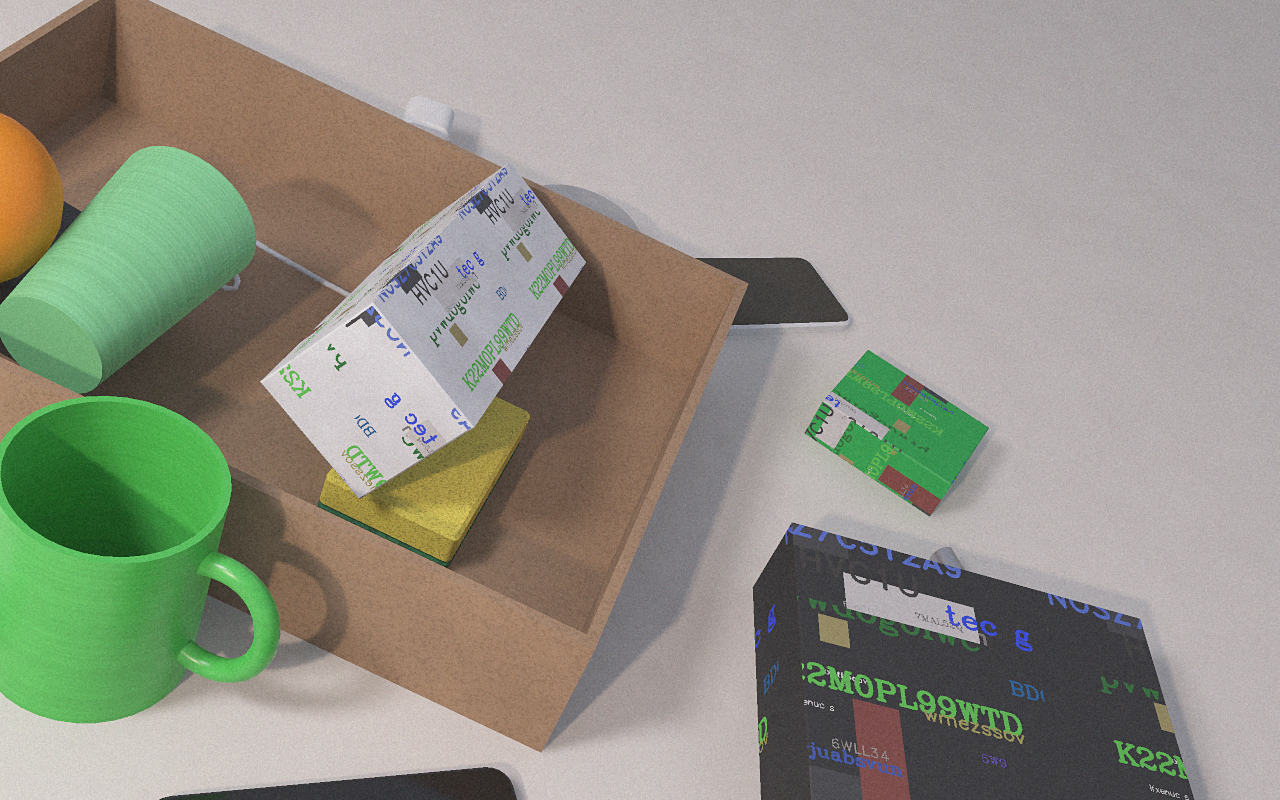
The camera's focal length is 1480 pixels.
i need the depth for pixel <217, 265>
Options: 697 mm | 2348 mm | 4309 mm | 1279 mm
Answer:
697 mm
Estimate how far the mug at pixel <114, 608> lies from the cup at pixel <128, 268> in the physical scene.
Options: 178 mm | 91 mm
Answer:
178 mm
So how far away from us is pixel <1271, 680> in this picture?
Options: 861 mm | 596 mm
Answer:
861 mm
